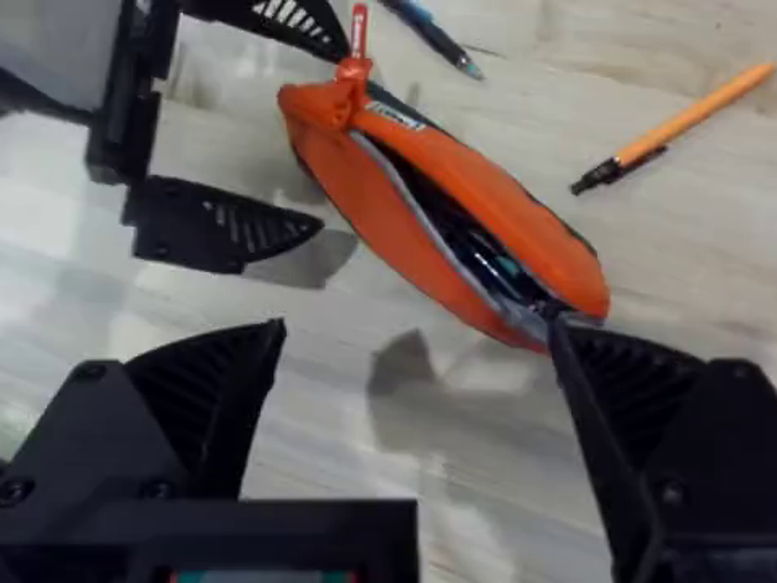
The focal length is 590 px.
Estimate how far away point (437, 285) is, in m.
0.342
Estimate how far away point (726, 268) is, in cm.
37.1
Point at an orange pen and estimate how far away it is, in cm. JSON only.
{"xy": [646, 148], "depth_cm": 37.6}
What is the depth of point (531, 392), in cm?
38.2
